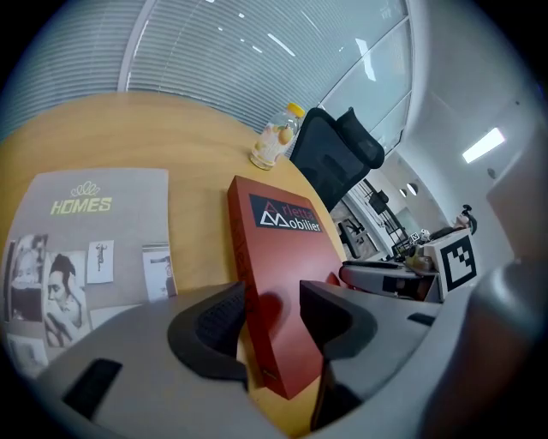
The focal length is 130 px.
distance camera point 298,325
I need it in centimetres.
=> 10.9 cm
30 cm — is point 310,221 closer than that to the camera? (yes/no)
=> yes
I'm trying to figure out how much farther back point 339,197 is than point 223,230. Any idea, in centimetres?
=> 59.9 cm
